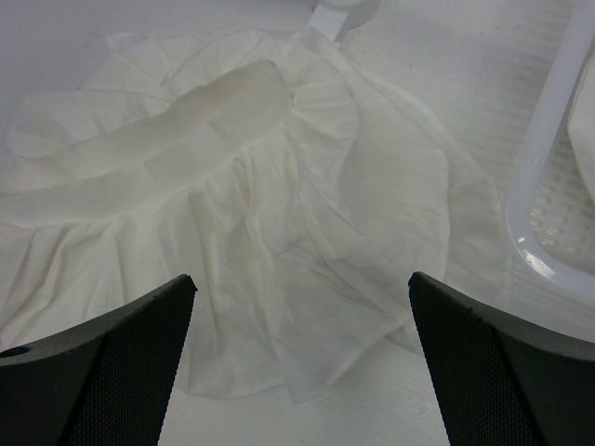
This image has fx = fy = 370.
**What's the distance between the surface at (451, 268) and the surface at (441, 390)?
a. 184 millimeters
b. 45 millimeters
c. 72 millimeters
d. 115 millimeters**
a. 184 millimeters

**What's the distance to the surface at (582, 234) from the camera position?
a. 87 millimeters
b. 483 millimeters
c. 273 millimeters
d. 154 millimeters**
c. 273 millimeters

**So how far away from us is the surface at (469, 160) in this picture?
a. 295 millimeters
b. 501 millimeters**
a. 295 millimeters

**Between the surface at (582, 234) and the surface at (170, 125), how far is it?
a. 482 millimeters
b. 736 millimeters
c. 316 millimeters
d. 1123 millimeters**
c. 316 millimeters

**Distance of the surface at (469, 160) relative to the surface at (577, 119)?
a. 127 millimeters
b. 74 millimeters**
b. 74 millimeters

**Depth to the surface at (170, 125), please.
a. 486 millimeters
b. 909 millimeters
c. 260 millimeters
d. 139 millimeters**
c. 260 millimeters

